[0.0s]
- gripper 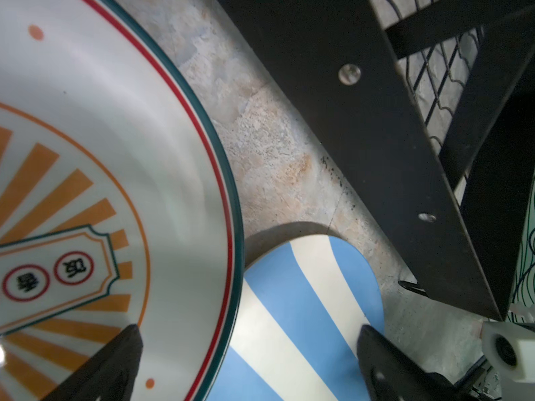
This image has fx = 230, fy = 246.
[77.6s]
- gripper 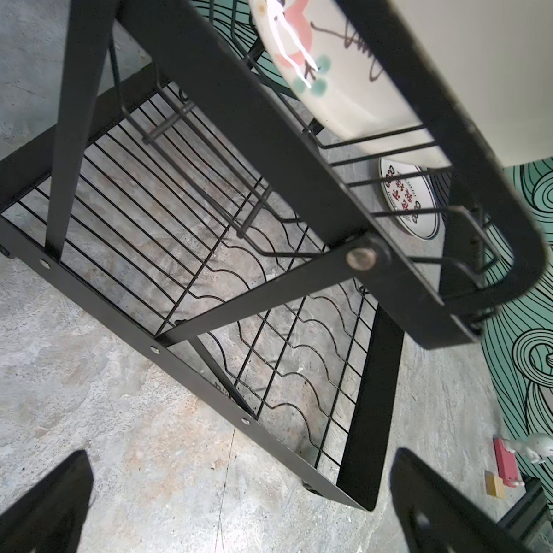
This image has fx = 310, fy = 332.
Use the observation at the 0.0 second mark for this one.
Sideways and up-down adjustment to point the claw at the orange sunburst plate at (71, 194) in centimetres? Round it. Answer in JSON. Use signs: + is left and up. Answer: {"left_cm": 7, "up_cm": 5}
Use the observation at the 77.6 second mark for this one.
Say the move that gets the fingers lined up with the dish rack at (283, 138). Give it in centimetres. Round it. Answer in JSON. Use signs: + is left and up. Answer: {"left_cm": -1, "up_cm": 8}
